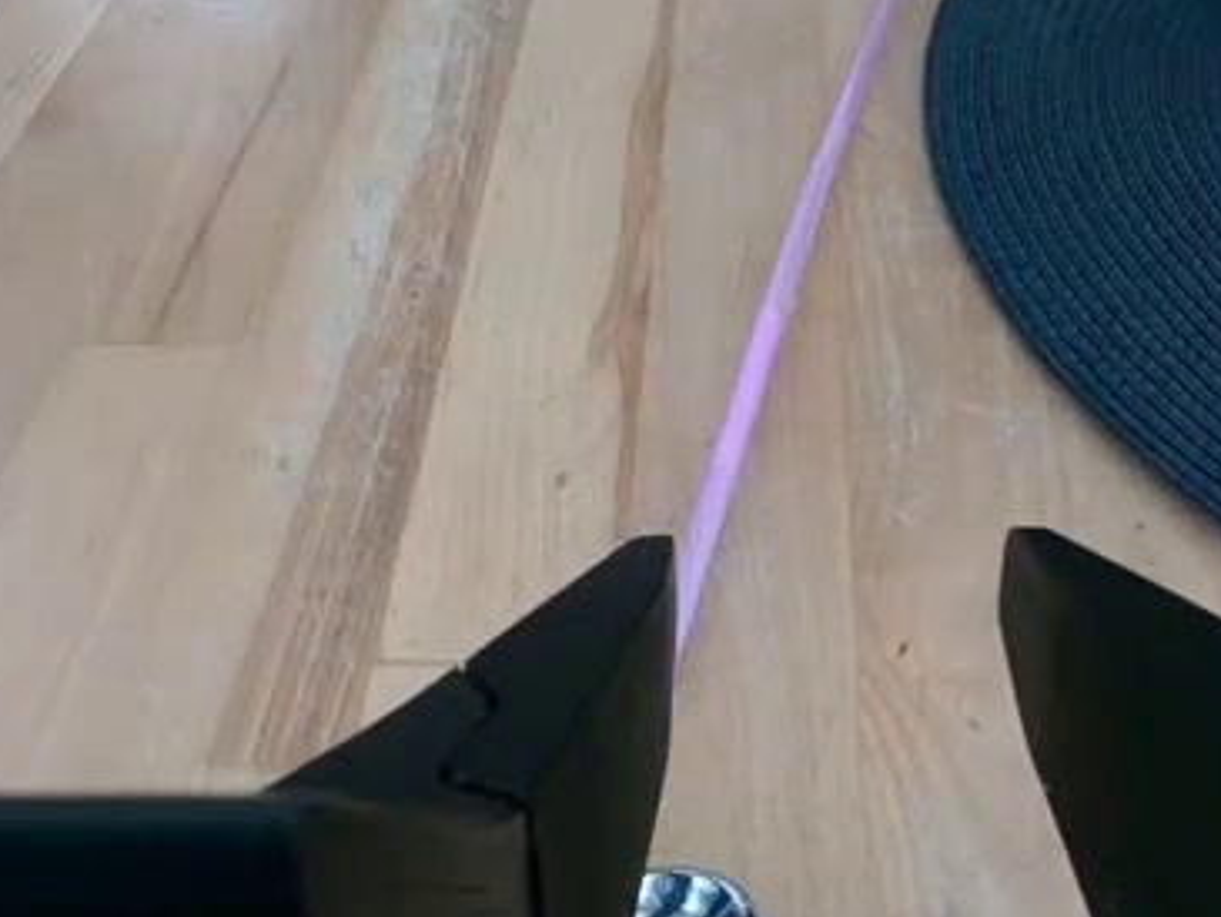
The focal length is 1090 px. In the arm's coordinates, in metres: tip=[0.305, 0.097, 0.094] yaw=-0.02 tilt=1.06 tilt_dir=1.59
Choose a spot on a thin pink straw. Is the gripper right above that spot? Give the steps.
Thin pink straw: at (761, 359)
Going straight down, the gripper lands at: (824, 872)
Error right in the image ~ -0.008 m
Error up in the image ~ 0.114 m
Image right, in the arm's axes = (cos(yaw), sin(yaw)) = (cos(-0.02), sin(-0.02)) = (1.000, -0.020)
Image up, in the arm's axes = (-sin(yaw), cos(yaw)) = (0.020, 1.000)
Move = error right * image right + error up * image up = -0.008 * (1.000, -0.020) + 0.114 * (0.020, 1.000) = (-0.006, 0.114) m
Target = tip + move = (0.305, 0.097) + (-0.006, 0.114) = (0.299, 0.211) m
Distance to move = sqrt((-0.006)**2 + 0.114**2) = 0.114 m
Lined up (within 0.02 m)? 0.114 >= 0.02, so no
